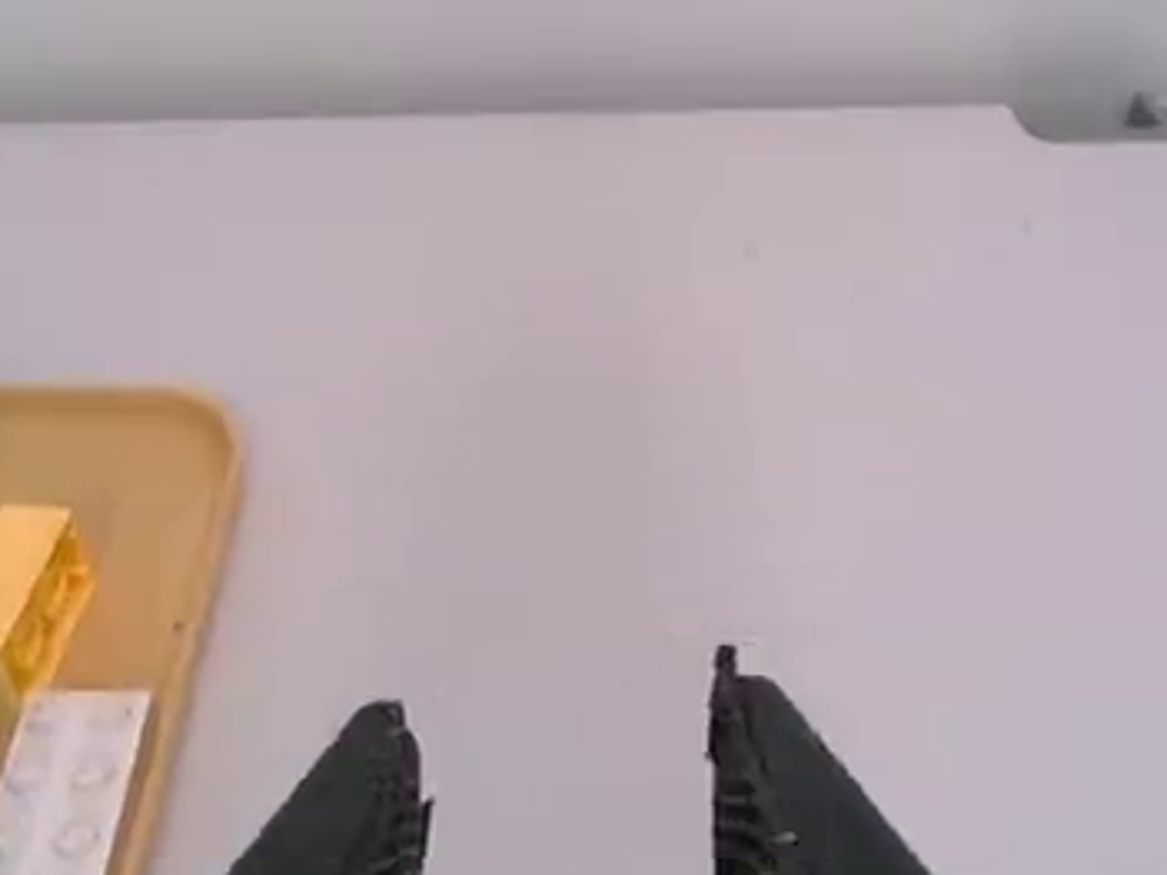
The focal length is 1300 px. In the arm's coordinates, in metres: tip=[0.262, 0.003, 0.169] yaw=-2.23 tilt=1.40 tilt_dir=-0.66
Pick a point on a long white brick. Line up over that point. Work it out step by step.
Long white brick: at (44, 873)
Going straight down, the gripper lands: below the picture
Gap right in the picture: about -0.118 m
Gap up in the picture: about 0.102 m
Picture right, in the arm's axes = (cos(yaw), sin(yaw)) = (cos(-2.23), sin(-2.23)) = (-0.612, -0.790)
Picture up, in the arm's axes = (-sin(yaw), cos(yaw)) = (0.790, -0.612)
Move = gap right * picture right + gap up * picture up = -0.118 * (-0.612, -0.790) + 0.102 * (0.790, -0.612) = (0.153, 0.031) m
Target = tip + move = (0.262, 0.003) + (0.153, 0.031) = (0.415, 0.034) m
Length of the move = sqrt(0.153^2 + 0.031^2) = 0.156 m
Lined up before the move (within 0.02 m)? 0.156 >= 0.02, so no
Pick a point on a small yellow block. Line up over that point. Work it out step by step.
Small yellow block: at (21, 603)
Going straight down, the gripper lands: below the picture
Gap right in the picture: about -0.136 m
Gap up in the picture: about 0.159 m
Picture right, in the arm's axes = (cos(yaw), sin(yaw)) = (cos(-2.23), sin(-2.23)) = (-0.612, -0.790)
Picture up, in the arm's axes = (-sin(yaw), cos(yaw)) = (0.790, -0.612)
Move = gap right * picture right + gap up * picture up = -0.136 * (-0.612, -0.790) + 0.159 * (0.790, -0.612) = (0.209, 0.010) m
Target = tip + move = (0.262, 0.003) + (0.209, 0.010) = (0.471, 0.013) m
Length of the move = sqrt(0.209^2 + 0.010^2) = 0.209 m
Lined up before the move (within 0.02 m)? 0.209 >= 0.02, so no
